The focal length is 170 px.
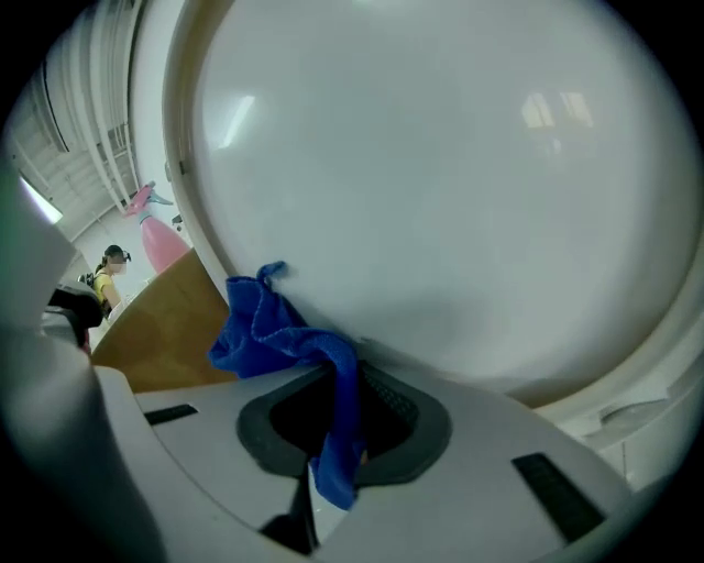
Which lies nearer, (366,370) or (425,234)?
(425,234)

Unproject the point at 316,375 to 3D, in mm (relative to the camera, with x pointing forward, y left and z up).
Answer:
(82, 19, -51)

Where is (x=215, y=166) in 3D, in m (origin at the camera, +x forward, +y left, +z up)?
(0.079, 0.092, 0.078)

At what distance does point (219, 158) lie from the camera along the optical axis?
74 millimetres

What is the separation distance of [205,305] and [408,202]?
0.259 m

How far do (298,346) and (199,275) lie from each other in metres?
0.189

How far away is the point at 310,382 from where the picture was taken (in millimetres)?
75

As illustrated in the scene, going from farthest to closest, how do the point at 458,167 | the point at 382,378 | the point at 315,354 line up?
the point at 315,354, the point at 382,378, the point at 458,167

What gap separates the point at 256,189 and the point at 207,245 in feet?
0.379

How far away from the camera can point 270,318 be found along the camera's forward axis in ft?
0.389

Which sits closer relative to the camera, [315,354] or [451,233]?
[451,233]

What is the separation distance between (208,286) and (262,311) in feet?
0.475

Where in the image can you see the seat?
(441, 164)

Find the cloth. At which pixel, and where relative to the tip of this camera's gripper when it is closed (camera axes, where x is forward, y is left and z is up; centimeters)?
(281, 335), offset (0.1, 4.2, 1.5)

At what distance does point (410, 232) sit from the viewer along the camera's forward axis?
0.049m

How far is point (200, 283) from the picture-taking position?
176 millimetres

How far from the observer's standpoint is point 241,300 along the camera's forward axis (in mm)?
122

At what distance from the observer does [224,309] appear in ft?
0.657

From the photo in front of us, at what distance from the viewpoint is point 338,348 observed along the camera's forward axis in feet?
0.321
